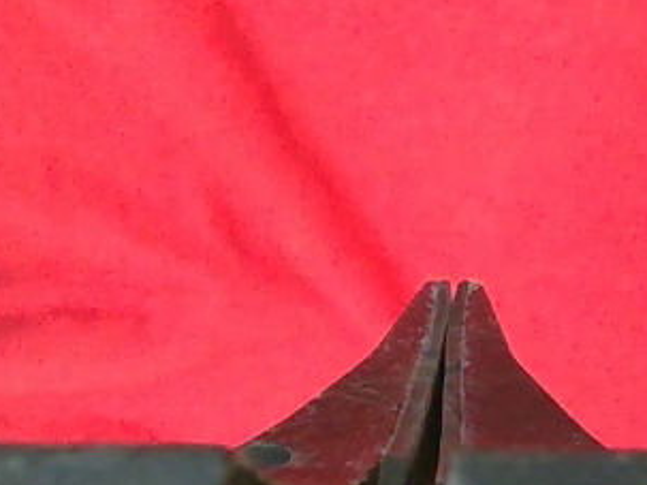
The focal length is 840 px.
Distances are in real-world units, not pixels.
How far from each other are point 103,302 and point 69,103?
66 millimetres

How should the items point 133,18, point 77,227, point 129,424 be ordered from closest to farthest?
point 133,18 → point 77,227 → point 129,424

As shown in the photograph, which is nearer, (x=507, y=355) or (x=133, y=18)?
(x=507, y=355)

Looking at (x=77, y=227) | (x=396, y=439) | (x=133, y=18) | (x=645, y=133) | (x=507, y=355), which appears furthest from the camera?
(x=77, y=227)

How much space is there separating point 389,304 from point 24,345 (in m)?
0.122

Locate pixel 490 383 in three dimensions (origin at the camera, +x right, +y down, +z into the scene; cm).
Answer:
(1.9, 1.6, 9.6)

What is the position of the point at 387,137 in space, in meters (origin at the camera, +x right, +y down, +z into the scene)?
(0.019, -0.031, 0.247)

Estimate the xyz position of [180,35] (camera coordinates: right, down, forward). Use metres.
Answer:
(-0.040, -0.059, 0.248)

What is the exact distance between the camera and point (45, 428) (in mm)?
296

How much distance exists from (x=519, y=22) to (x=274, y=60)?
0.071 m

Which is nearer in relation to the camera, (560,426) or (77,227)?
(560,426)

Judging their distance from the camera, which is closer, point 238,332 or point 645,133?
point 645,133

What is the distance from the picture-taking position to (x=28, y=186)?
0.921 ft

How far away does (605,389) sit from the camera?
25.8cm

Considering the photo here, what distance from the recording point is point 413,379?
9.9cm

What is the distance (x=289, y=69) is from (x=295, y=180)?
3.3 cm

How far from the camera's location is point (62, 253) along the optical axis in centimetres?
28.7

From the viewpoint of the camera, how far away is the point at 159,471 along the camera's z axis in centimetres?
3.6

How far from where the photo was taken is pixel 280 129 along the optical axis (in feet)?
0.825

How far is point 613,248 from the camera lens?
241 millimetres

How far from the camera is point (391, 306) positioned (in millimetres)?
264

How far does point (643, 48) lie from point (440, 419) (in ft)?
0.534

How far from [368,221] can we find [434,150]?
30mm
